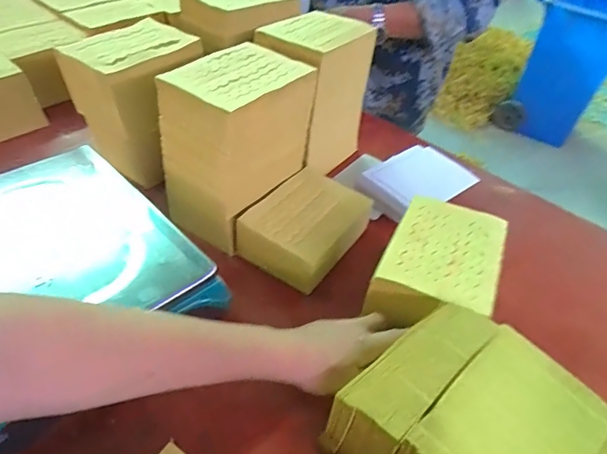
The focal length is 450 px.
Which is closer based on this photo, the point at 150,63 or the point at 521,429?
the point at 521,429

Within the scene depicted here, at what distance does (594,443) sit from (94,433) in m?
0.428

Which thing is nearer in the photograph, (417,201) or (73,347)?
(73,347)

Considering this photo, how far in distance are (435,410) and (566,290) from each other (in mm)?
380

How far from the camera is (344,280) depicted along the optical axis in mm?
614

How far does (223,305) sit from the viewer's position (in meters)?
0.499

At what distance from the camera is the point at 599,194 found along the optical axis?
2.218 metres

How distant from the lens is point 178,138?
540 millimetres

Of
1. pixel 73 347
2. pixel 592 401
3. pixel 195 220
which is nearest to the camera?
pixel 73 347

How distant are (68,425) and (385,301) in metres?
0.332

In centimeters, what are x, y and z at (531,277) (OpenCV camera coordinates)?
(32.1, 7.1, 63.5)

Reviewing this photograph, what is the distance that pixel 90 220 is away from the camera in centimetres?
55.7

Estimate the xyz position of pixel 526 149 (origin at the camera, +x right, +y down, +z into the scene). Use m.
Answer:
(1.234, -0.426, 2.488)

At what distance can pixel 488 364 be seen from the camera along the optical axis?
39.5 centimetres

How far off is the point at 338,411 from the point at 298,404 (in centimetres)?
9.2

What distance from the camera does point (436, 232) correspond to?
532 mm

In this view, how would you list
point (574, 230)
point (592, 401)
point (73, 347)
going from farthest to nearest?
point (574, 230) > point (592, 401) > point (73, 347)

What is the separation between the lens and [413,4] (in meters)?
0.893

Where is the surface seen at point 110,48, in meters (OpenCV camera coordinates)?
(-0.261, -0.242, 0.610)

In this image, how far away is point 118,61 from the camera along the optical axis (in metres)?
0.594

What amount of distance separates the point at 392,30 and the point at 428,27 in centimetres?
7.0

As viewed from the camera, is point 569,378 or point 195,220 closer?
point 569,378

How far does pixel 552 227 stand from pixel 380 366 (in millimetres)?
483
